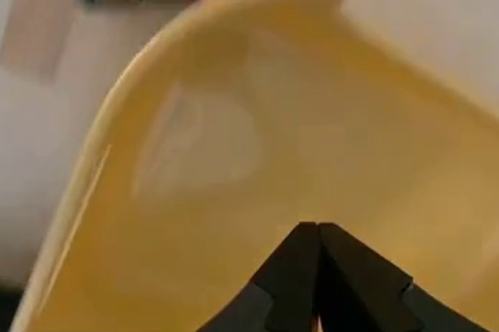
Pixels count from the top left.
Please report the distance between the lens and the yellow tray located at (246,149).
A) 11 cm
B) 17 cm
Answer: B
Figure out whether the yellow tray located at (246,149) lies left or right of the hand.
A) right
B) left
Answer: B
